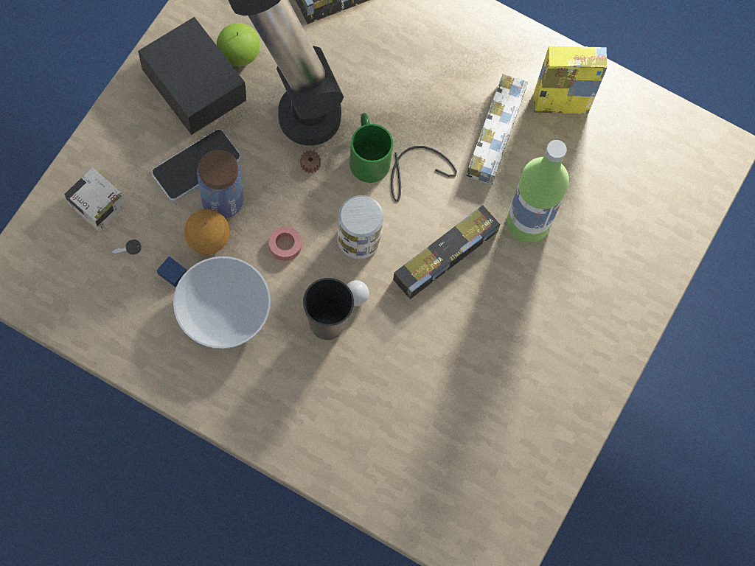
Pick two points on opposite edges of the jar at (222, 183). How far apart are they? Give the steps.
Actual size ≈ 6.8 cm
Opposite edges: (199, 187), (241, 181)
Apparent size = sqrt((241 - 199)^2 + (187 - 181)^2) = 42 px
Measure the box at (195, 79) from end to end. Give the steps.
Actual size ≈ 16.8 cm
Opposite edges: (163, 35), (222, 114)
Apparent size = sqrt((222 - 163)^2 + (114 - 35)^2) = 99 px
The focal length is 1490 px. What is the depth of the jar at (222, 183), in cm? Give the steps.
Distance = focal length * actual size / apparent size = 1490 * 6.8 / 42 = 241.2 cm
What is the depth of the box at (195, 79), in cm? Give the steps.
Distance = focal length * actual size / apparent size = 1490 * 16.8 / 99 = 252.8 cm
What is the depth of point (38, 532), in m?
3.096
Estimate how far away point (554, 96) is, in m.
2.562
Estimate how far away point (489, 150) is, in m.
2.549
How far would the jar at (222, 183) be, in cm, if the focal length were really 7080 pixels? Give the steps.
Distance = focal length * actual size / apparent size = 7080 * 6.8 / 42 = 1146.3 cm
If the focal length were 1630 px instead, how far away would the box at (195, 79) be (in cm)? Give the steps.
Distance = focal length * actual size / apparent size = 1630 * 16.8 / 99 = 276.6 cm
